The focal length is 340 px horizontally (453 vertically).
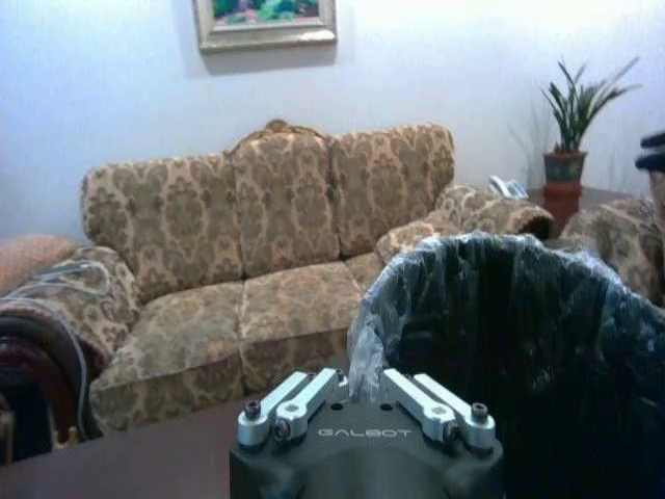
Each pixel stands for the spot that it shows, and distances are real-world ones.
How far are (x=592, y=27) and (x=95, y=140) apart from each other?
3.35 m

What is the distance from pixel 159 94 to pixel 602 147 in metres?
3.19

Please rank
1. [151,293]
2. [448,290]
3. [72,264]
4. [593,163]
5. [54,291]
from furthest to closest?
[593,163], [151,293], [72,264], [54,291], [448,290]

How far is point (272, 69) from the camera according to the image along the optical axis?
2.01m

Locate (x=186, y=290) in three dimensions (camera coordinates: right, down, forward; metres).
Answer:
(-0.775, 0.154, 1.743)

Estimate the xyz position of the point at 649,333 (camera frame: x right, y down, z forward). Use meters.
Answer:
(0.213, 0.042, 0.227)

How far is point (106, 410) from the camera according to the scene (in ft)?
3.93

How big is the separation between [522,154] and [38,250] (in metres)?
3.01

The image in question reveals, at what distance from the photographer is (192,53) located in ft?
6.22

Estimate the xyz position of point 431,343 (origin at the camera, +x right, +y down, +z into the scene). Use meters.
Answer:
(0.079, 0.057, 0.278)

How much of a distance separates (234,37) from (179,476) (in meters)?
1.75

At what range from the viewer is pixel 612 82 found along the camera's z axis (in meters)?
2.56

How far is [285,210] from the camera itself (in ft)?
6.07

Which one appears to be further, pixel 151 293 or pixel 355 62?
pixel 355 62

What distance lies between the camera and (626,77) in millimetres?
2591

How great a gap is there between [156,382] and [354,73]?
1.69 metres

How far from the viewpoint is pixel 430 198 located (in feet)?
6.54

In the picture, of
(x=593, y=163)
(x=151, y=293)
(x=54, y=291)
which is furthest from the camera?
(x=593, y=163)

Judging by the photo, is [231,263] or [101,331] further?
[231,263]

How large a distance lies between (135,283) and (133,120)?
714 mm

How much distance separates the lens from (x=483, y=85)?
2.34m

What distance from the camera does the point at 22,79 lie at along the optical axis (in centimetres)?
173.7

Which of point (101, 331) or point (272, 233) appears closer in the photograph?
point (101, 331)
